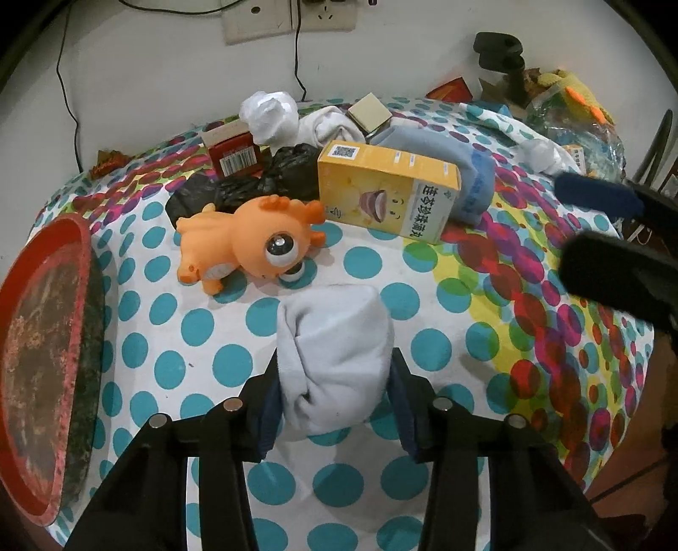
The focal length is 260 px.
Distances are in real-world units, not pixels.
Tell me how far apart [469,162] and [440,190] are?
0.05m

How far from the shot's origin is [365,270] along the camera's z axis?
162 millimetres

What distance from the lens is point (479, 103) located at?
33.3 cm

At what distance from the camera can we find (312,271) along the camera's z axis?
162mm

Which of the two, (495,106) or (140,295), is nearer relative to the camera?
(140,295)

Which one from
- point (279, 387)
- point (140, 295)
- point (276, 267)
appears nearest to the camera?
point (279, 387)

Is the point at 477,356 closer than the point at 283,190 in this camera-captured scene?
Yes

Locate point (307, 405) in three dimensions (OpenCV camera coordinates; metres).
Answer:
(-0.012, 0.045, 0.093)

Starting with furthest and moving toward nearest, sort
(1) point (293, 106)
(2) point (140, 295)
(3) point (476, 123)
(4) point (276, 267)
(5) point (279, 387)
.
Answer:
(3) point (476, 123), (1) point (293, 106), (2) point (140, 295), (4) point (276, 267), (5) point (279, 387)

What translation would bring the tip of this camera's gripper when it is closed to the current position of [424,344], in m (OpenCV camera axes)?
(0.049, -0.003, 0.007)

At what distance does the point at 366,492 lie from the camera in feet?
0.32

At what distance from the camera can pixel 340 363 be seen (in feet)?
0.31

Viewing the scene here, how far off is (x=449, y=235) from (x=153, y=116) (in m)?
0.41

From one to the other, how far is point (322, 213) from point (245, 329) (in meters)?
0.08

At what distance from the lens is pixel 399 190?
143mm

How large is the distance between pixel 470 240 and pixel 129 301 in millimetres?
259

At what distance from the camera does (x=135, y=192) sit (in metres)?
0.21

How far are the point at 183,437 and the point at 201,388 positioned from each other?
0.07 metres

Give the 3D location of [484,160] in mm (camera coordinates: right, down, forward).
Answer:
(110, -96, 158)

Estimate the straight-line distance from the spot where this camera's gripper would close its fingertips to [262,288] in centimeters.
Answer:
6.2

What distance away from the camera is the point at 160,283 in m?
0.16

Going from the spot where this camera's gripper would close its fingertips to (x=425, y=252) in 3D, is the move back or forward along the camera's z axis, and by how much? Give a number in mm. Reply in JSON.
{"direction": "forward", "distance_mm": 39}

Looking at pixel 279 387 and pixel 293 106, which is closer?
pixel 279 387

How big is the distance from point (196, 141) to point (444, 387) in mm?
364

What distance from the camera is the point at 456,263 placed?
165mm

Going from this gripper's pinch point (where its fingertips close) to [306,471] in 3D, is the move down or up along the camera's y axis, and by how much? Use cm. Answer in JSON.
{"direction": "down", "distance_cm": 5.5}

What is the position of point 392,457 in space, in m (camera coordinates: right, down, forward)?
(0.027, 0.084, 0.108)
